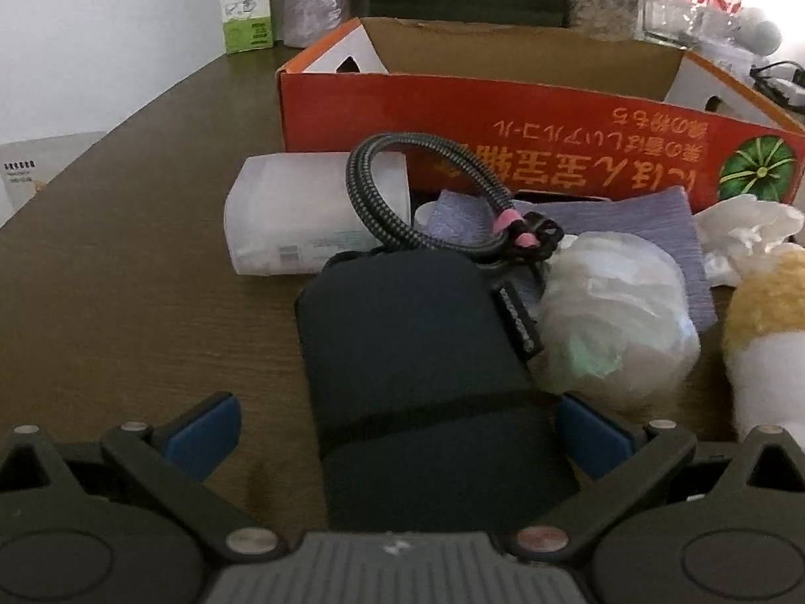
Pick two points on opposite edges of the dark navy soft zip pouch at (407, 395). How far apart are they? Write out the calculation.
Physical size ≈ 6.8 cm
Edge pixels: (311, 411), (529, 377)
Size in pixels = sqrt((529 - 311)^2 + (411 - 377)^2) = 221 px
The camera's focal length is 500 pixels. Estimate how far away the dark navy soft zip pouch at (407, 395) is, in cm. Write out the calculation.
Distance from the camera = focal length * physical size / size in pixels = 500 * 6.8 / 221 = 15.4 cm
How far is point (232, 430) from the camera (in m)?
0.131
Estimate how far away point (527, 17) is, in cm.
57.1
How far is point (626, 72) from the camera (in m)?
0.428
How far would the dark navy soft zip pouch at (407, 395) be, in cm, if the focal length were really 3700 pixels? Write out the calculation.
Distance from the camera = focal length * physical size / size in pixels = 3700 * 6.8 / 221 = 113.8 cm
